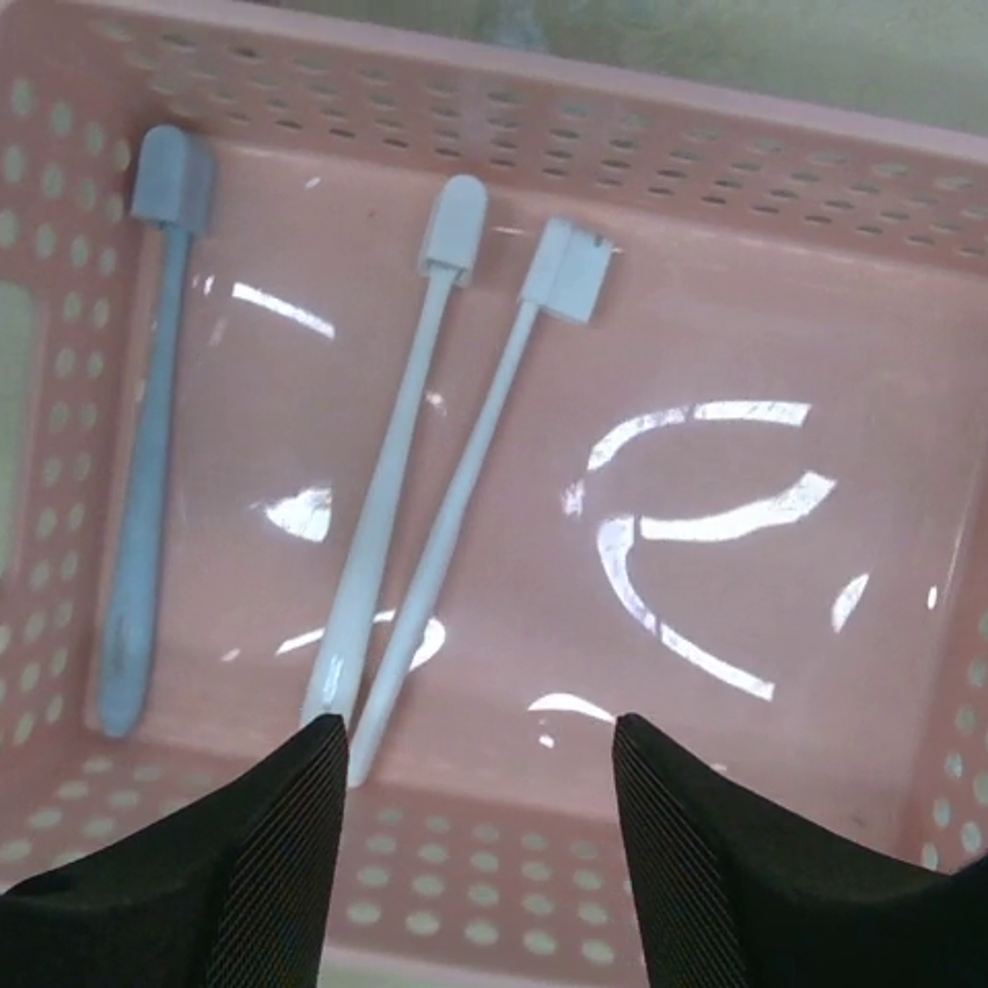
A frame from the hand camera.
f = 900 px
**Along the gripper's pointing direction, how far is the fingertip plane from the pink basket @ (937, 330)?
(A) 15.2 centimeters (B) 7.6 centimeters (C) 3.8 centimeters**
A

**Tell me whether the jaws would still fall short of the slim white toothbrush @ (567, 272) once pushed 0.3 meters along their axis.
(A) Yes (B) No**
B

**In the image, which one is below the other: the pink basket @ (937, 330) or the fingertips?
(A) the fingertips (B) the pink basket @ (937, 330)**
A

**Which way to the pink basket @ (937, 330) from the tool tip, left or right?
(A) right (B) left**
A

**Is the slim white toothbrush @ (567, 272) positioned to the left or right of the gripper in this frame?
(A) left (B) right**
B

